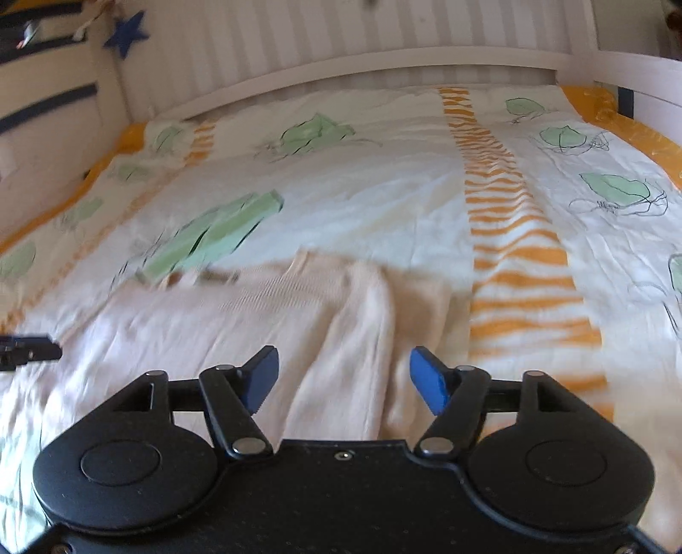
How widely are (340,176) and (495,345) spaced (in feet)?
1.30

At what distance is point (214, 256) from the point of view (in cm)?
37.1

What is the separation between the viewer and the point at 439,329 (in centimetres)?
20.4

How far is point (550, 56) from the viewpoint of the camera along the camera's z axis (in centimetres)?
68.1

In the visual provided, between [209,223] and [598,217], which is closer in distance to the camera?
[598,217]

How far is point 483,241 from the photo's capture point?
0.965ft

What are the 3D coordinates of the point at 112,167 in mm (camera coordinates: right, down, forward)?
(-792, -383, 821)

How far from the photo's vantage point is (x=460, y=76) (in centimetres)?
83.9

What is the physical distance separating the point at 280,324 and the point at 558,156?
0.55 meters

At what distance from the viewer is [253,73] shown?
36.70 inches

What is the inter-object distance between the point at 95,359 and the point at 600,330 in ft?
1.47

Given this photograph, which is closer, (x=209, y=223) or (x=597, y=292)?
(x=597, y=292)

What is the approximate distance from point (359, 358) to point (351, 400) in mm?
29

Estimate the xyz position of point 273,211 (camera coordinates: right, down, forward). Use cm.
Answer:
(-10.2, -9.8, 43.8)

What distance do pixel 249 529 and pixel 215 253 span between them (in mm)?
376

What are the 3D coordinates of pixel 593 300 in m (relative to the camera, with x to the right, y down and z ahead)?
(0.192, 0.016, 0.193)

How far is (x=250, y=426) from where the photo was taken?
63mm

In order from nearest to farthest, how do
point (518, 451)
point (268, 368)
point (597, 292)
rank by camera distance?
1. point (518, 451)
2. point (268, 368)
3. point (597, 292)

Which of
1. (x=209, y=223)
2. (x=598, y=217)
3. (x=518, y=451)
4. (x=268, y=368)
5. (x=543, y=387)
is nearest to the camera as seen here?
(x=518, y=451)

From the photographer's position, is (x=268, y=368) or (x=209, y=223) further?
(x=209, y=223)

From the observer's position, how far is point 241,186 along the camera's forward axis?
61.0 cm

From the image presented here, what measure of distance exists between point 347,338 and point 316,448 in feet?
0.50

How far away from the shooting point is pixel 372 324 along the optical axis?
0.22 meters
